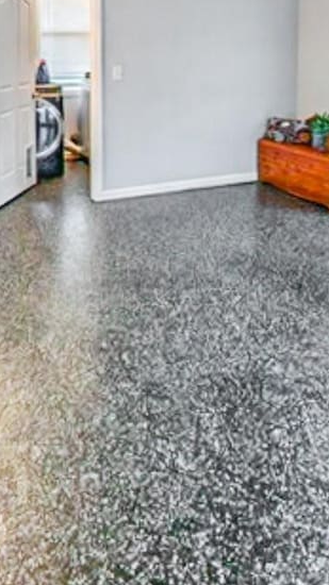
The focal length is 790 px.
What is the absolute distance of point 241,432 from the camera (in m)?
2.85

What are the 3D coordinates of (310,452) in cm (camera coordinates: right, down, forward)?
(50, 55, 270)

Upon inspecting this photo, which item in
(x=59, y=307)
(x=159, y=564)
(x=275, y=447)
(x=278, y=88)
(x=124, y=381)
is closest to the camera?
(x=159, y=564)

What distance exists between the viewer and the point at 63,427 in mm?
2895

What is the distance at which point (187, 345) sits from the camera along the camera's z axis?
144 inches

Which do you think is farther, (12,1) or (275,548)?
(12,1)

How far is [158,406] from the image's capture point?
3.06 meters

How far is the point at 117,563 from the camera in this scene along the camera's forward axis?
2.10m

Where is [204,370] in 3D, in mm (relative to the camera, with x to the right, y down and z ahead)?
(174, 338, 3381)

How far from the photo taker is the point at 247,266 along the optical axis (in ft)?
16.2

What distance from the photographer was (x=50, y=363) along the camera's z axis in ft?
11.4

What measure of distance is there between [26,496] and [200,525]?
56 cm

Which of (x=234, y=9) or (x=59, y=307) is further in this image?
(x=234, y=9)

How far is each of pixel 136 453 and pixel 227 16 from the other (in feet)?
17.7

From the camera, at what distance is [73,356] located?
3.55 metres

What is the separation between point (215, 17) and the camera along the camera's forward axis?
7.06 m

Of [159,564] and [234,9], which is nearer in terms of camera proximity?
[159,564]

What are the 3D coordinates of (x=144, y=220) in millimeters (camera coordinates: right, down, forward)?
(-159, -563, 6187)

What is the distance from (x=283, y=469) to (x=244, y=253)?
2.78 m

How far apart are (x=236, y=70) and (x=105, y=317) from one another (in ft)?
13.1

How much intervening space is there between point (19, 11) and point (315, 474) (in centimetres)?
571

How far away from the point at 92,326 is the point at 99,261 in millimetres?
1228

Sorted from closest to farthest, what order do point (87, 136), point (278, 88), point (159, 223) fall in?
point (159, 223), point (278, 88), point (87, 136)
